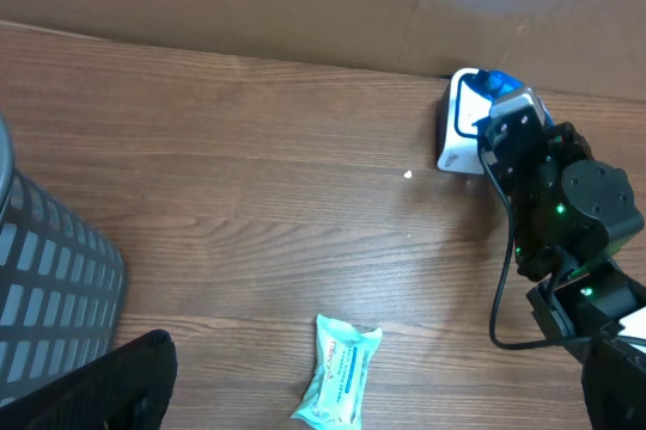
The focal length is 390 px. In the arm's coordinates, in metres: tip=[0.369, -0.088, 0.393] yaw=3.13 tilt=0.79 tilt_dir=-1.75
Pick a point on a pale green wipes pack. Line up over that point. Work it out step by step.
Pale green wipes pack: pixel (329, 410)
Going straight down, the gripper lands at: (317, 345)
Error right in the image ≈ 0.017 m
Error up in the image ≈ -0.067 m
Image right, in the arm's axes = (cos(yaw), sin(yaw)) = (cos(3.13), sin(3.13)) = (-1.000, 0.012)
Image up, in the arm's axes = (-sin(yaw), cos(yaw)) = (-0.012, -1.000)
Move = error right * image right + error up * image up = 0.017 * (-1.000, 0.012) + (-0.067) * (-0.012, -1.000) = (-0.016, 0.067) m
Target = tip + move = (0.369, -0.088) + (-0.016, 0.067) = (0.353, -0.021) m
Distance to move = sqrt((-0.016)^2 + 0.067^2) = 0.069 m
Lined up to begin with (within 0.02 m)? 0.069 >= 0.02, so no
